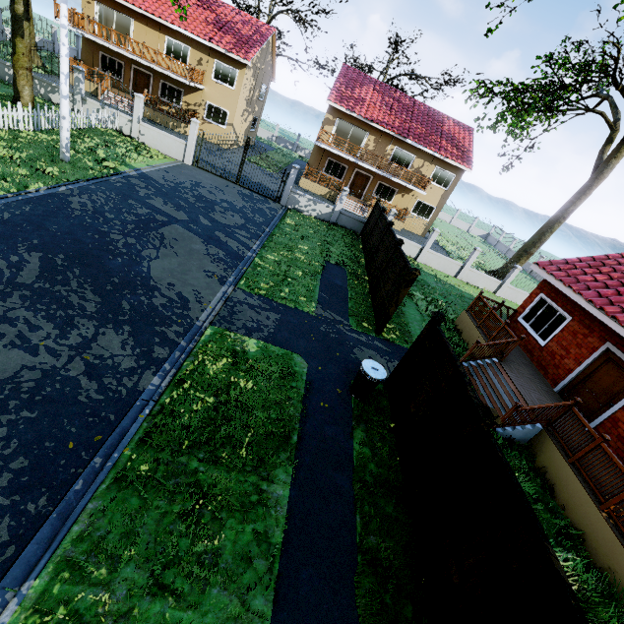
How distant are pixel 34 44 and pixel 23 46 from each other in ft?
52.2

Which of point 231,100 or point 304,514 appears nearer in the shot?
point 304,514

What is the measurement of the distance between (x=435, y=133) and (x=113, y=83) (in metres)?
27.8

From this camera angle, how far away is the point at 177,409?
5.93m

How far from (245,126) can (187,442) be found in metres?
33.1

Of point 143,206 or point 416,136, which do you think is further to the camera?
point 416,136

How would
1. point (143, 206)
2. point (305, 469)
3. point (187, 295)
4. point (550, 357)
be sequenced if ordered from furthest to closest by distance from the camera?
point (143, 206) > point (550, 357) > point (187, 295) > point (305, 469)

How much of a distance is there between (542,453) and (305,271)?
31.4ft

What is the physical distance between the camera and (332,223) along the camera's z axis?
67.8 feet

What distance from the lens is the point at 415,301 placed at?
15092 millimetres

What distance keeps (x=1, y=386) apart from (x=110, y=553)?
3278mm

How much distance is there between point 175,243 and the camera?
11.0 m

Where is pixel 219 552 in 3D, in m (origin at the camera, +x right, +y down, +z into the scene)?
(-1.25, 3.27, 4.29)

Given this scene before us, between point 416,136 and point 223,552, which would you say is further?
point 416,136

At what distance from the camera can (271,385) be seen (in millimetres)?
7148

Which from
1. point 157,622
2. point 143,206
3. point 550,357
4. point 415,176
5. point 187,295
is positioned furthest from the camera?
point 415,176

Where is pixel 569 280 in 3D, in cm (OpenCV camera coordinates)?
(925, -116, 1135)

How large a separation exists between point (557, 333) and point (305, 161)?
3815cm

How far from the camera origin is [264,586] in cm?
425

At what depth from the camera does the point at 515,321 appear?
45.2 feet

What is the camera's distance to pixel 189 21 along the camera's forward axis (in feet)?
79.7

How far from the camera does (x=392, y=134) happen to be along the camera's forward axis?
26.1m

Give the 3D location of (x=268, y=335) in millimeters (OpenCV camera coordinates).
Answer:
(-1212, 631, 8702)
